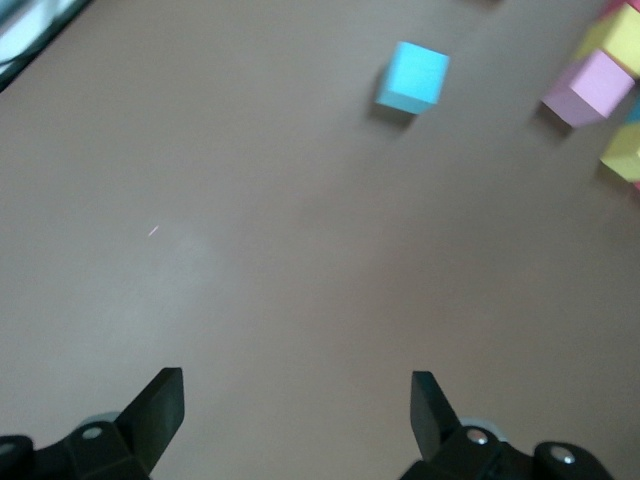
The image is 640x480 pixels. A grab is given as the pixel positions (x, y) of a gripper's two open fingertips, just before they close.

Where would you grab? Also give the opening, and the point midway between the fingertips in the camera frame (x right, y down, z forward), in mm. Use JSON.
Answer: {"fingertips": [[377, 71], [441, 91]], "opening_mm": 88, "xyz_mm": [110, -207, 493]}

